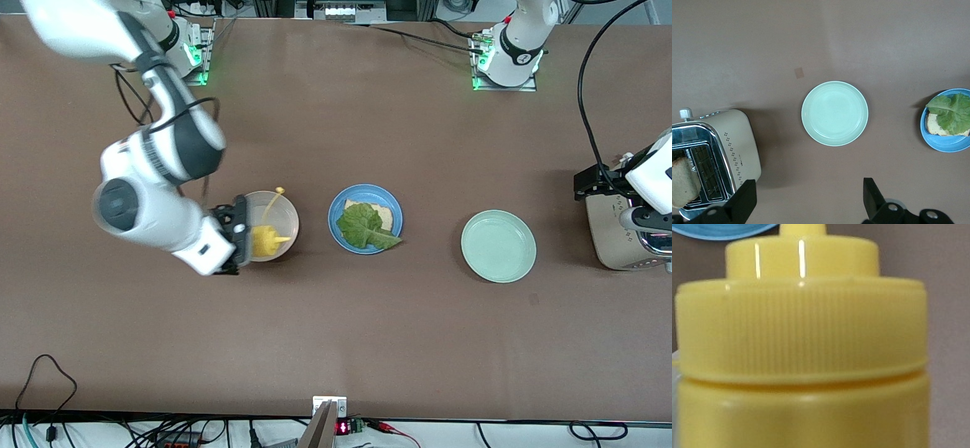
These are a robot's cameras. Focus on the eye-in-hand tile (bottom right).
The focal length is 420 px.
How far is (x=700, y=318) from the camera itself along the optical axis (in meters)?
0.08

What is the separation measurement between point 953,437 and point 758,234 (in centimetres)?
24.1

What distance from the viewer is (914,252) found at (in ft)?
1.18

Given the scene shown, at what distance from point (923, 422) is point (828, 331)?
133mm

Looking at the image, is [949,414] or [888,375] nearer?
[888,375]

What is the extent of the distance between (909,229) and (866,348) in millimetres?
307

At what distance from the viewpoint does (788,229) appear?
9.1 cm

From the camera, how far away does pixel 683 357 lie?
8.7 cm

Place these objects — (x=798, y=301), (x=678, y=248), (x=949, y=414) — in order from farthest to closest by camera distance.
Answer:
(x=678, y=248) > (x=949, y=414) > (x=798, y=301)

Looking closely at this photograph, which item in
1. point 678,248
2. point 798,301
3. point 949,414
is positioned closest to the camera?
point 798,301

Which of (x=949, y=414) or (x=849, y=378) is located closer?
(x=849, y=378)

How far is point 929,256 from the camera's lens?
35.6 cm

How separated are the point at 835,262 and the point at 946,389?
283 mm

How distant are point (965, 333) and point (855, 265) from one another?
28.1 cm

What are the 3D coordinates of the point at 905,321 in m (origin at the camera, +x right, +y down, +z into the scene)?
(0.017, -0.003, 0.083)

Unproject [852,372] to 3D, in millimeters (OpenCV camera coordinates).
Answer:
(6, 7, 76)

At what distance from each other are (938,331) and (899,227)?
96mm

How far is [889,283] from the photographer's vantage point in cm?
8.1

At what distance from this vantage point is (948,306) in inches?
13.72

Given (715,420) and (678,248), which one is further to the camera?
(678,248)

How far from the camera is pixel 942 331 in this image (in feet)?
1.14

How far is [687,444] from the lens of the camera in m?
0.09

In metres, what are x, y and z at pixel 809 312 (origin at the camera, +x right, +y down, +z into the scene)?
(-0.002, -0.004, 0.074)
